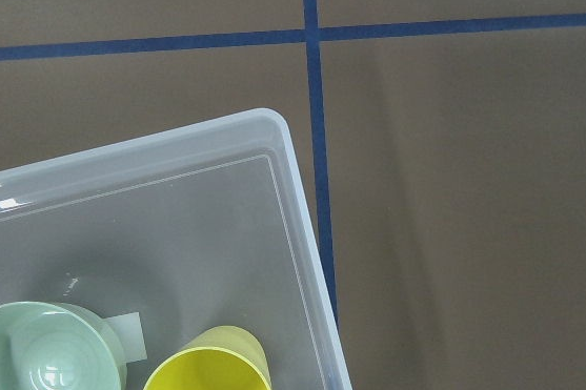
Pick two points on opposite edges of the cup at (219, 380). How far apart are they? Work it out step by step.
Actual span ≈ 6.9 cm
Endpoints: (148, 380), (270, 380)
Apparent span = 270 - 148 = 122 px
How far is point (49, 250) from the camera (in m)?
0.356
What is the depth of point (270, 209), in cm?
35.9
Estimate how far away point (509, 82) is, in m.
0.366
